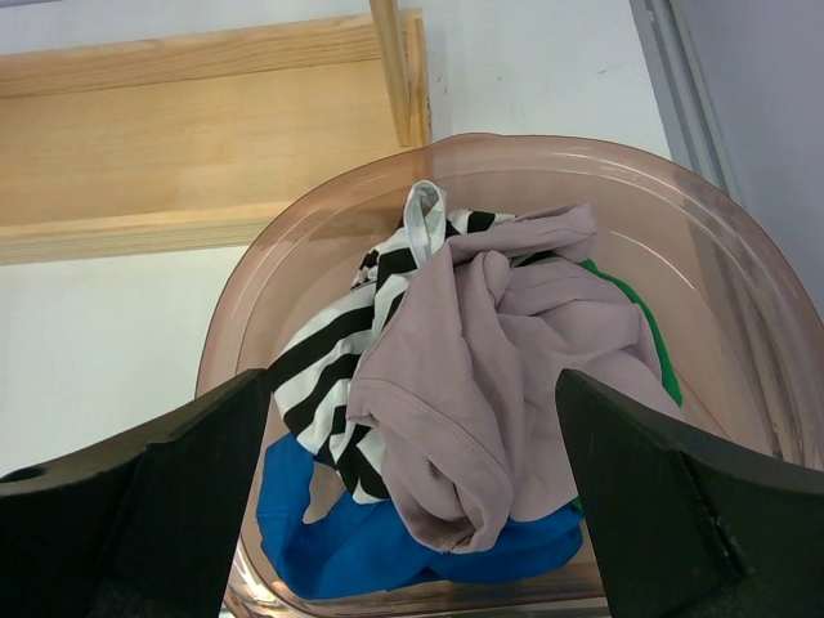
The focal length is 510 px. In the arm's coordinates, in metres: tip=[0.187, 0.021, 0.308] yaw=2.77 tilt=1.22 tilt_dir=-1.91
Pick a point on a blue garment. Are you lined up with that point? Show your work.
Blue garment: pixel (358, 550)
Spot straight below the gripper: (438, 433)
Offset right in the picture ≈ -0.064 m
Offset up in the picture ≈ -0.068 m
Picture right, in the arm's axes = (cos(yaw), sin(yaw)) = (cos(2.77), sin(2.77)) = (-0.932, 0.363)
Picture up, in the arm's axes = (-sin(yaw), cos(yaw)) = (-0.363, -0.932)
Move = offset right × picture right + offset up × picture up = -0.064 × (-0.932, 0.363) + (-0.068) × (-0.363, -0.932) = (0.084, 0.040) m
Goal = tip + move = (0.187, 0.021) + (0.084, 0.040) = (0.271, 0.061) m
Length of the move = √(0.084² + 0.040²) = 0.093 m
Lined up (within 0.02 m)? 0.093 ≥ 0.02, so no
